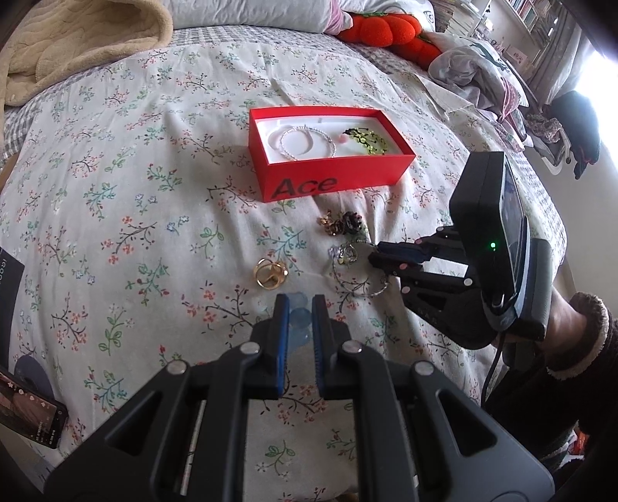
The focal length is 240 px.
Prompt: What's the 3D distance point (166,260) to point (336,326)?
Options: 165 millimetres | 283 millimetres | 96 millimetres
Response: 165 millimetres

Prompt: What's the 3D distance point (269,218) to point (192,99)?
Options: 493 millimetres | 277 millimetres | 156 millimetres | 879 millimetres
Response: 277 millimetres

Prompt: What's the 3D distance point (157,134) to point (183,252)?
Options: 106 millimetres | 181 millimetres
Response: 181 millimetres

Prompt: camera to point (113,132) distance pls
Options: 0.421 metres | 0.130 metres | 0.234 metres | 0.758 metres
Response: 0.234 metres

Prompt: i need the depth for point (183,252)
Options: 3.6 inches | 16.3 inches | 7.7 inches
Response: 7.7 inches

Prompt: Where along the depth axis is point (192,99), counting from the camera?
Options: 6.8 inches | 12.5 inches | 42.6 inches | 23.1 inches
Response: 12.5 inches

